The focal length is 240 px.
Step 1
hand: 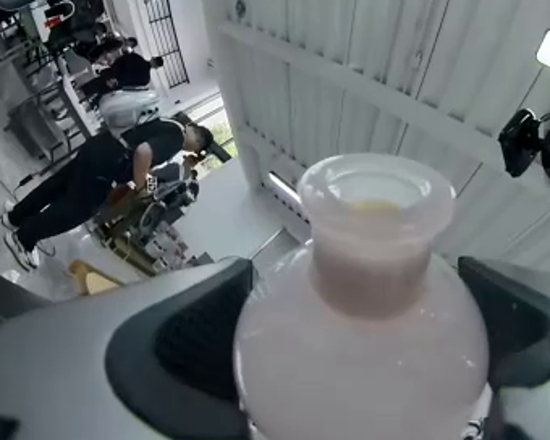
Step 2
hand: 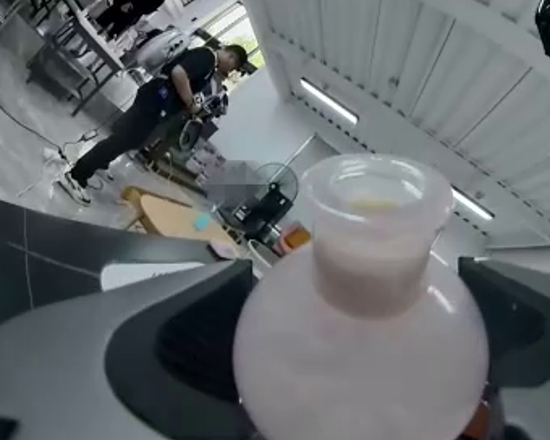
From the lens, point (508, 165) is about 1.91 m away.
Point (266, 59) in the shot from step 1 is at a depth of 2.63 m.
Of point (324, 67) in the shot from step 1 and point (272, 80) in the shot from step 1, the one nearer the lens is point (324, 67) in the shot from step 1.
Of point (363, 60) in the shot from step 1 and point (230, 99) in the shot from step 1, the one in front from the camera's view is point (363, 60) in the shot from step 1.
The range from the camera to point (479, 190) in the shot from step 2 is 2.60 m.
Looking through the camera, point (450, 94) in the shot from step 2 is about 1.78 m away.
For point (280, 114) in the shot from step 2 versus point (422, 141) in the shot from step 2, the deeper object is point (280, 114) in the shot from step 2.
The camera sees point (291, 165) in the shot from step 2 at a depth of 5.16 m.
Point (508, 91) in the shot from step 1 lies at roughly 0.92 m from the camera.
